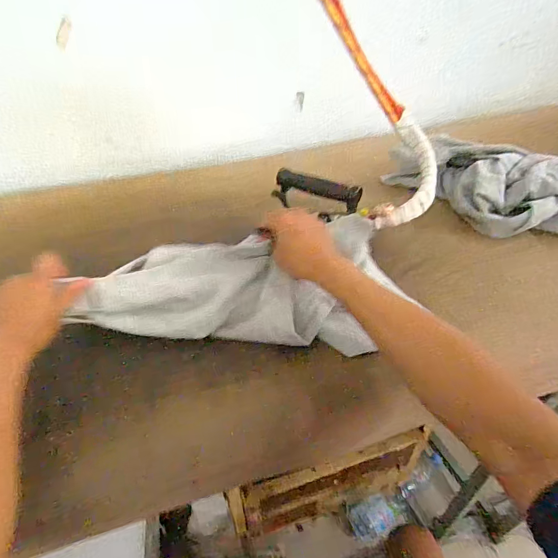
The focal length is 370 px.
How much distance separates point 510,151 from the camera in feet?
2.506

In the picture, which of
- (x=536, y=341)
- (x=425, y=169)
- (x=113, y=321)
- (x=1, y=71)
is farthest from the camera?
(x=1, y=71)

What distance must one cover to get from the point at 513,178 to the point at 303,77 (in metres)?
0.647

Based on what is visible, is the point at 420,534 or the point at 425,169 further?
the point at 420,534

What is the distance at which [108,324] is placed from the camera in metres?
0.466

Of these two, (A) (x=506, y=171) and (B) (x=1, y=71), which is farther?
(B) (x=1, y=71)

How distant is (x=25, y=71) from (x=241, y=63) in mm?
577

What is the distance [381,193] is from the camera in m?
0.884

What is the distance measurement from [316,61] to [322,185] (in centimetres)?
60.4

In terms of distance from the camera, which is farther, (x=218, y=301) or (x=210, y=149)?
(x=210, y=149)

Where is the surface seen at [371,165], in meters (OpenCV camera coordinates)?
(0.206, -0.256, 0.882)

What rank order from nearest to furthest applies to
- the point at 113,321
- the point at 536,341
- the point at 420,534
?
the point at 113,321
the point at 420,534
the point at 536,341

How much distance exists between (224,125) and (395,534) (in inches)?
45.68

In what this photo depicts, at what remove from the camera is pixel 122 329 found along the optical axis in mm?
470

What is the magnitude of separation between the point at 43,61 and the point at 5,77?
10.6cm

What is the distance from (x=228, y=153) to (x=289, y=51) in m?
0.335

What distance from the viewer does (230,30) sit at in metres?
1.048

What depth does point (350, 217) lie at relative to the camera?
1.709ft

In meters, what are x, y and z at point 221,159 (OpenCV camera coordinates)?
(-0.193, -0.386, 1.219)

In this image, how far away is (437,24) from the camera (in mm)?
1313

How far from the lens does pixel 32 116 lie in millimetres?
1018

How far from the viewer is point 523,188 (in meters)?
0.683

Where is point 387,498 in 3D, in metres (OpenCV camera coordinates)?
(0.304, 0.630, 1.044)
